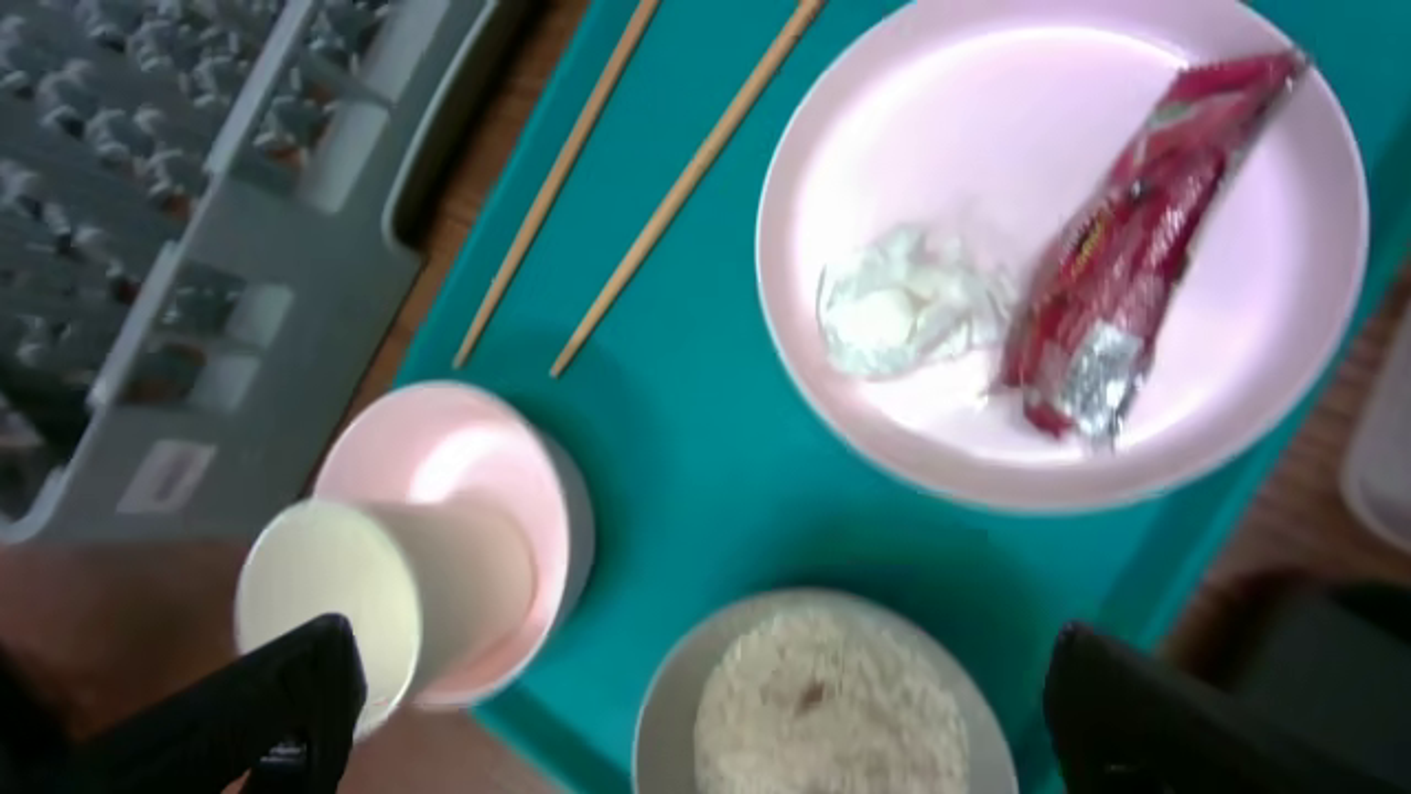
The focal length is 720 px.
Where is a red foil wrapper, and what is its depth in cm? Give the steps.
Position in the image: (1125, 243)
Edges: (1036, 429), (1224, 62)
Span in pixels = sqrt((1224 - 1036)^2 + (429 - 62)^2) = 412 px
Real span ≈ 13.2 cm
Distance = focal length * real span / span in pixels = 720 * 13.2 / 412 = 23.1 cm
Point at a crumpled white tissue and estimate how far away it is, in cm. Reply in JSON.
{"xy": [896, 309], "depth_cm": 23.5}
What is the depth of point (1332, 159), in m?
0.218
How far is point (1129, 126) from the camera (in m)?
0.247
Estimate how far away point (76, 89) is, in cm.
39.9
